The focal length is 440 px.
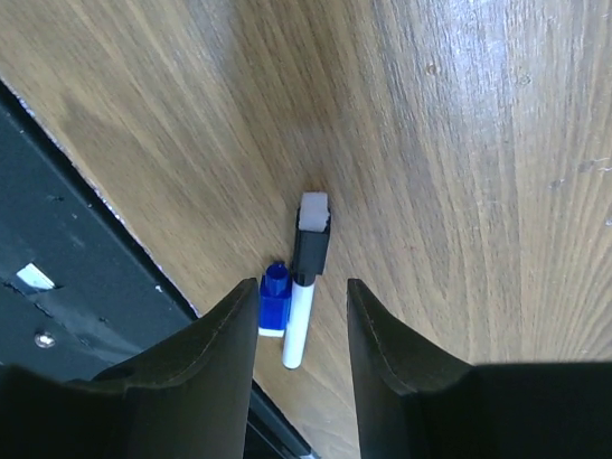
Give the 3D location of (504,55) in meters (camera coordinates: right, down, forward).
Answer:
(0.054, -0.047, 0.117)

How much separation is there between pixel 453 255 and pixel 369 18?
97 millimetres

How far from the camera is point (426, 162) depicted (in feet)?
0.47

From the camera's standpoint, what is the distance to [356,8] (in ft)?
0.36

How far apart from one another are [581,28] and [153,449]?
0.13 m

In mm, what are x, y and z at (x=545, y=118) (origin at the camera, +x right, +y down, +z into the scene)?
(72, -33, 128)

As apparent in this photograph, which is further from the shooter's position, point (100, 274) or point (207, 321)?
point (100, 274)

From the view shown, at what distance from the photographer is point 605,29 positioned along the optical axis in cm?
11.0

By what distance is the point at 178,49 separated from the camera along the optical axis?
12.2 cm

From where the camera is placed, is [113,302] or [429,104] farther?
[113,302]

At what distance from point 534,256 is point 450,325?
0.174ft

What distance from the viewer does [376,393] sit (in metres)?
0.07

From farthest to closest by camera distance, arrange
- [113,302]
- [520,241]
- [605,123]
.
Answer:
1. [113,302]
2. [520,241]
3. [605,123]

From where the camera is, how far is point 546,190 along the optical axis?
0.481 feet

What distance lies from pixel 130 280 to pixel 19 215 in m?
0.05

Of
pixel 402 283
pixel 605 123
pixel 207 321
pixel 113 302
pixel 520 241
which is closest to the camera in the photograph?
pixel 207 321

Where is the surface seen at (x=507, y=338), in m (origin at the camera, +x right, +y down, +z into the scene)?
(0.098, 0.053, 0.209)

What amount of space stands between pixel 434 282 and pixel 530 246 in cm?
4.0

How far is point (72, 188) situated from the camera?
0.16 meters

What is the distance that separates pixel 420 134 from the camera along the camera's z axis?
0.14 m

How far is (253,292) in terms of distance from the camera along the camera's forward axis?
0.452 feet

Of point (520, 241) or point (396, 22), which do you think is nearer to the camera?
point (396, 22)

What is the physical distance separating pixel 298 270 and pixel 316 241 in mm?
18
